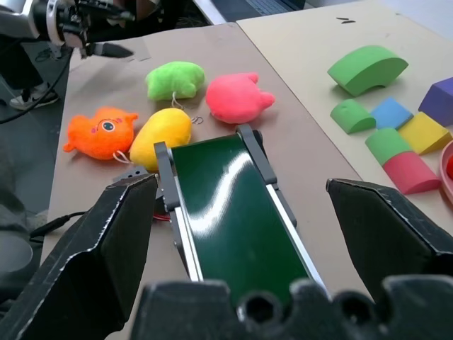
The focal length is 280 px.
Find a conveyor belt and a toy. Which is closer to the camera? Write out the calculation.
Conveyor belt: at (244, 248), depth ≈ 24.3 cm
Toy: at (235, 99), depth ≈ 41.6 cm
Depths: 24.3 < 41.6
Answer: conveyor belt
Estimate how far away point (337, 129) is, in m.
0.435
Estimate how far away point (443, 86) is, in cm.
40.9
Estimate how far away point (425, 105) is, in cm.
43.4
